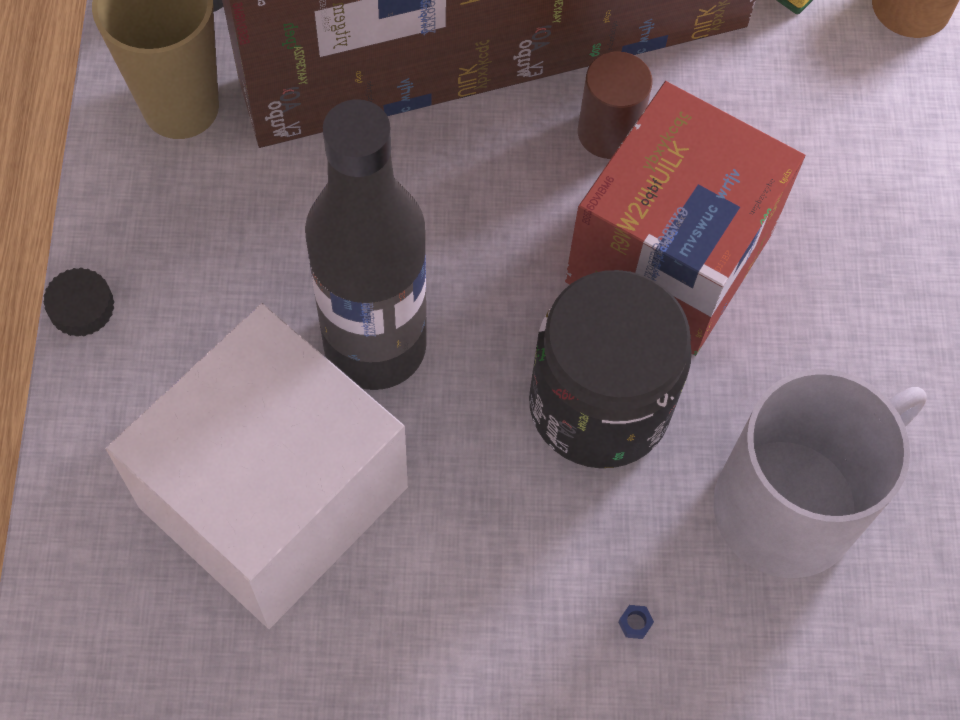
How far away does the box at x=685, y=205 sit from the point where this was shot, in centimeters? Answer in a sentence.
That's 82.5 centimeters.

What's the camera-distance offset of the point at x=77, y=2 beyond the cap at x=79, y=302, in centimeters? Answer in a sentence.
My estimate is 96.0 centimeters.

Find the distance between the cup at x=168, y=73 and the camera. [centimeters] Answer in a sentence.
I'd estimate 86.4 centimeters.

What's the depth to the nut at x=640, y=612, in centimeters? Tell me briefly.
82.2 centimeters.

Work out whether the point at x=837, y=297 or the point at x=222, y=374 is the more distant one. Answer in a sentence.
The point at x=837, y=297, it's more distant.

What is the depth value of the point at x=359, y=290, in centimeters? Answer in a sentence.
It's roughly 75.9 centimeters from the lens.

